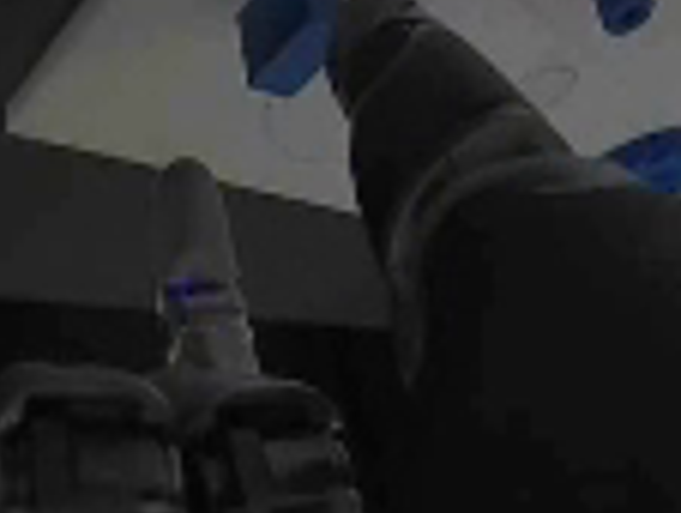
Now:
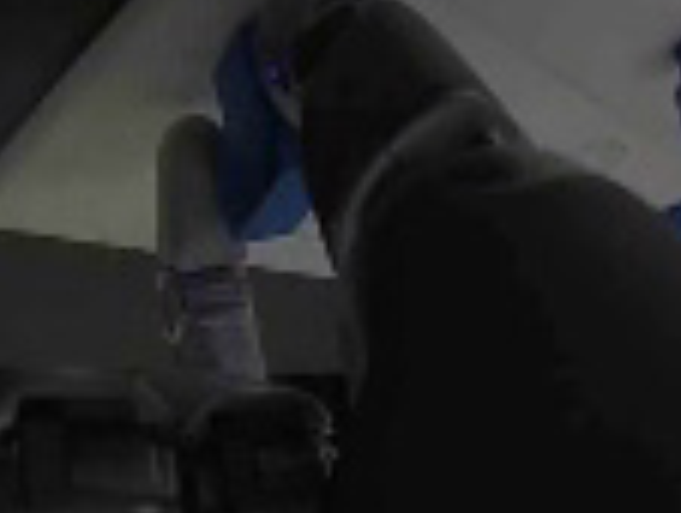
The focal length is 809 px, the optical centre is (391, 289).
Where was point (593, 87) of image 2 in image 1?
out of view
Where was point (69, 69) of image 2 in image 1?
out of view
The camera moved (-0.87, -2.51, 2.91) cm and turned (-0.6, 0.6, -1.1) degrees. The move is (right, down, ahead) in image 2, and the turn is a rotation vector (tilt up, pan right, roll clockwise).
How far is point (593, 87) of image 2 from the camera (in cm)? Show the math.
Same point in image 1: out of view, so can't triangulate
Estimated depth ≈ 15.6 cm
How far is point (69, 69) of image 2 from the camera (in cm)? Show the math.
Same point in image 1: out of view, so can't triangulate
Estimated depth ≈ 14.2 cm
